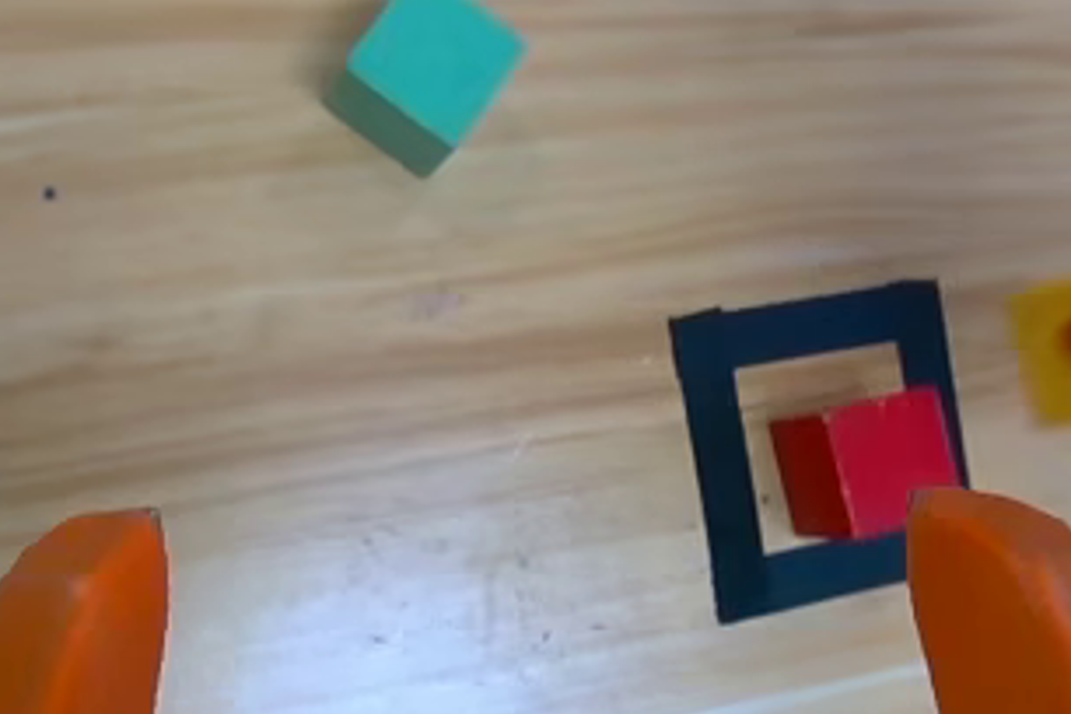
Relative to the teal-green cube at 439,57, is the red cube at 859,460 up or down in the image?
1: up 2: down
2: down
Does the teal-green cube at 439,57 stay within the width that fits between gripper fingers opened to 0.7 inches?
1: Yes 2: No
2: No
If the teal-green cube at 439,57 were picked up and set down at the red cube at 859,460, which way would it have moved across the image: left or right?
1: left 2: right
2: right
Is the width of the red cube at 859,460 larger than 4 inches?
1: Yes 2: No
2: No
